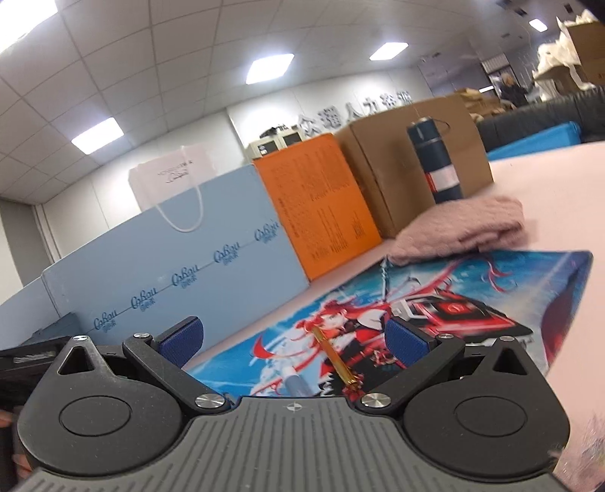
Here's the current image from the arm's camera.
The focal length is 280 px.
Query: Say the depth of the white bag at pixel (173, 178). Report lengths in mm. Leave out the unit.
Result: 490
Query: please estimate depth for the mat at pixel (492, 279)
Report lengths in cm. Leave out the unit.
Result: 27.7
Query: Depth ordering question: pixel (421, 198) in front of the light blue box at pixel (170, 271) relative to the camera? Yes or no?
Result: No.
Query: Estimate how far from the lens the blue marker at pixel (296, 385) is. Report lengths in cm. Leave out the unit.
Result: 25.9
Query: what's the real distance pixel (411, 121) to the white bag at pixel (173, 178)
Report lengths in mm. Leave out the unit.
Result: 545
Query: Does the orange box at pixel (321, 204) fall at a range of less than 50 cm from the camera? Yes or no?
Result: No.
